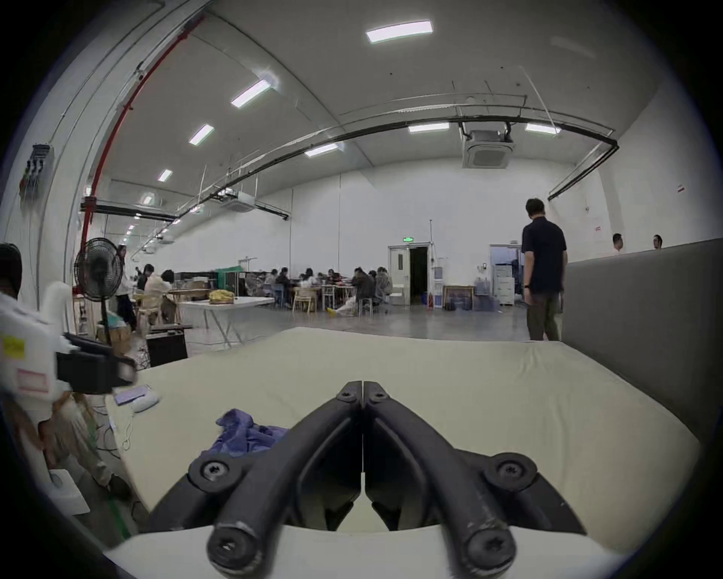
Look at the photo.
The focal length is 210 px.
From the point at (375, 337), how far is the point at (479, 295)?
[a] 5.62 m [b] 0.76 m [c] 1.48 m [d] 2.88 m
Answer: [a]
What's the range from the camera to the point at (315, 351)?
[a] 0.26 m [b] 0.54 m [c] 1.11 m
Answer: [c]
Is the distance from the camera to the point at (479, 295) smaller than the distance from the camera to the point at (375, 337)?
[a] No [b] Yes
Answer: [a]
Check: the point at (484, 437) nearer than 1 m to camera?
[a] Yes [b] No
Answer: [a]
How far away from the viewer does the point at (511, 219) sit?
[a] 5.71 m [b] 10.73 m [c] 1.62 m [d] 3.04 m
Answer: [a]
The point at (330, 254) closer than the point at (499, 320)?
[a] No [b] Yes
Answer: [a]
